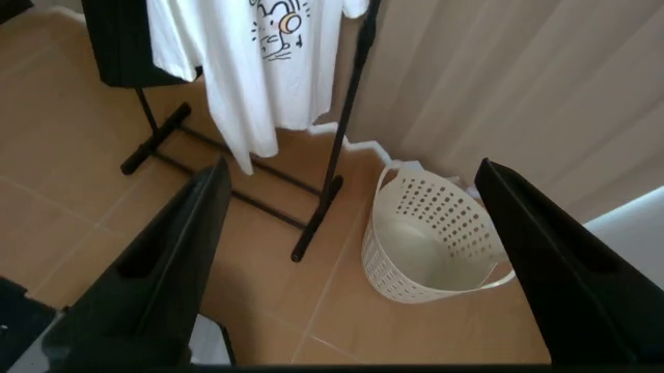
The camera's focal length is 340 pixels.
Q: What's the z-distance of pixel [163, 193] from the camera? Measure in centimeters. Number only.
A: 117.8
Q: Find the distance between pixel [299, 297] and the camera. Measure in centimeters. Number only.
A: 107.6
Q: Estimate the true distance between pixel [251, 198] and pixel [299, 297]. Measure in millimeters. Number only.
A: 402
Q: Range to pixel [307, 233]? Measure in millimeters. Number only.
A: 1184
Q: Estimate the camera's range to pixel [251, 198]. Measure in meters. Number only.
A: 1.238
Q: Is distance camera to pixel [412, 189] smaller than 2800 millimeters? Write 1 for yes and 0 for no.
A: 1
